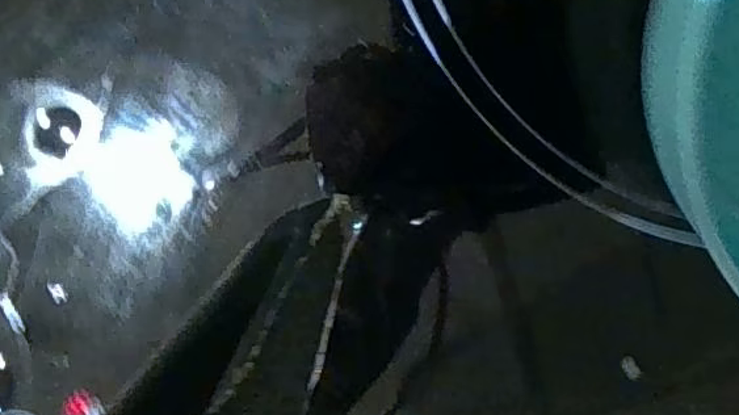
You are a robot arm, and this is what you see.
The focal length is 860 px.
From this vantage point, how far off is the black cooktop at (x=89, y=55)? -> 19.2 centimetres.
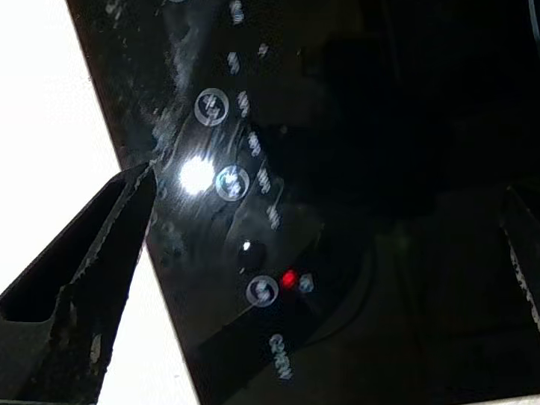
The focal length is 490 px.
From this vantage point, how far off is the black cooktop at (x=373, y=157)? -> 18.2 centimetres.
